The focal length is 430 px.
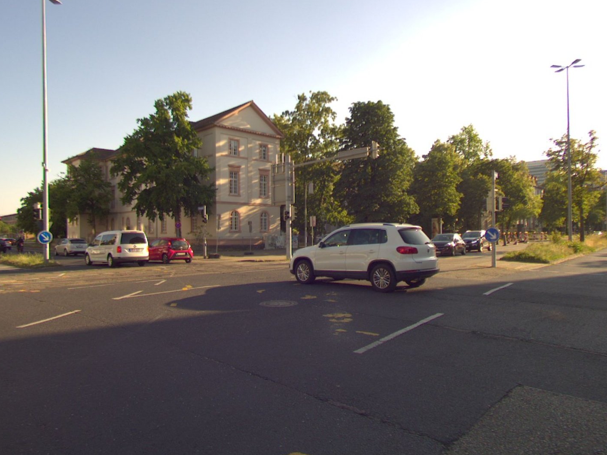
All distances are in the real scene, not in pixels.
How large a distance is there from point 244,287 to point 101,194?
60435 mm

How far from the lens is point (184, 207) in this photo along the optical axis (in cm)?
4841

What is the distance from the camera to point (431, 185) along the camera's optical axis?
57.2 metres

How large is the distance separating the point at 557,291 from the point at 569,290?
11.5 inches

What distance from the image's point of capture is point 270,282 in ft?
41.2

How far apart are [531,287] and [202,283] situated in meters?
8.91

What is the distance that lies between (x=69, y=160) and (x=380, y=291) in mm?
59594

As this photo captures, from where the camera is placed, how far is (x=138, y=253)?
2064cm

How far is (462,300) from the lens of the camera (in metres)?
8.98

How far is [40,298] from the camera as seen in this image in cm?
992

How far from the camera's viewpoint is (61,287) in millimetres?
12169

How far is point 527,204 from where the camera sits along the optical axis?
242ft

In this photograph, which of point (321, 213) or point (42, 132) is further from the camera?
point (321, 213)

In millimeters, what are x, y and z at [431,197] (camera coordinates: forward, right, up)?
(57322, 16995, 3852)

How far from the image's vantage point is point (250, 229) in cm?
3853

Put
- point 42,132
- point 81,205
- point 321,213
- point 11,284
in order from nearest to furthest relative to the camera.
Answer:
point 11,284, point 42,132, point 321,213, point 81,205

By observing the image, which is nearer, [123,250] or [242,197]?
[123,250]

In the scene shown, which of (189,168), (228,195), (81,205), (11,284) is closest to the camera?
(11,284)

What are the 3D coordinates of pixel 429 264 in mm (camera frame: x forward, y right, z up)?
(9618, 2823, -805)

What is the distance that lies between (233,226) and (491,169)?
50221mm

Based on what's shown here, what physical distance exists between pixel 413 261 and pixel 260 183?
39.8 m

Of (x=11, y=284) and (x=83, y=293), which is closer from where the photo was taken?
(x=83, y=293)

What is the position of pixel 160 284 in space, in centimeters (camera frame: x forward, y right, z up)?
(1267, -425, -163)
